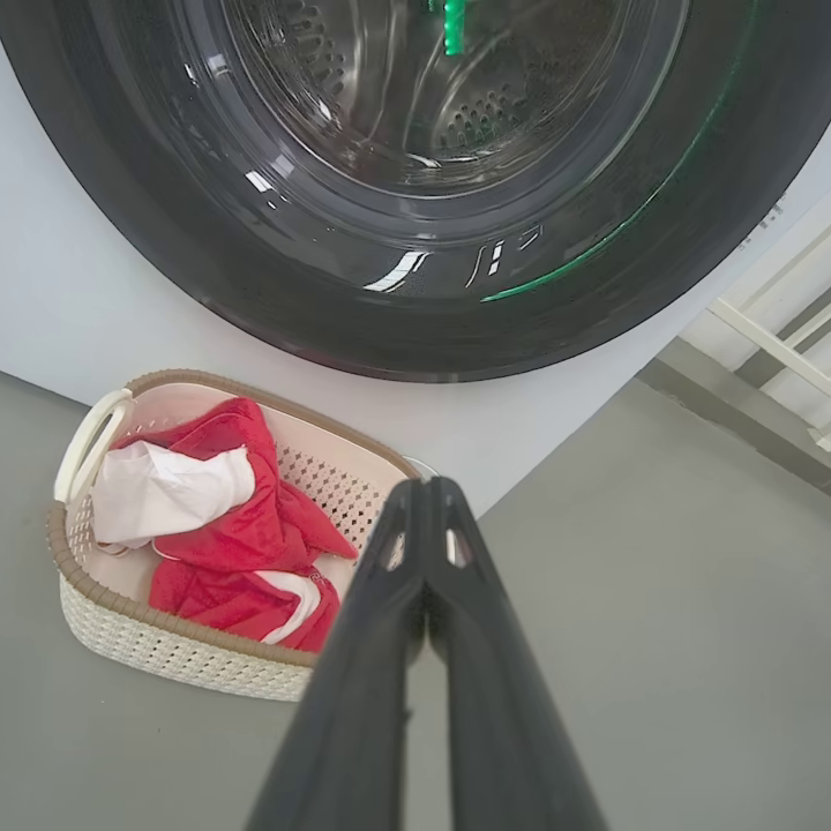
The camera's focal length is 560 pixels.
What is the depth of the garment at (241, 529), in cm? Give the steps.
Real span ≈ 15.9 cm
Endpoints: (154, 544), (327, 516)
Apparent span = √((327 - 154)² + (544 - 516)²) = 175 px
Distance = focal length × real span / apparent span = 560 × 15.9 / 175 = 50.9 cm
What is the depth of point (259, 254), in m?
0.400
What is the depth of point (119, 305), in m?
0.476
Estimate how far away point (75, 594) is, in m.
0.366
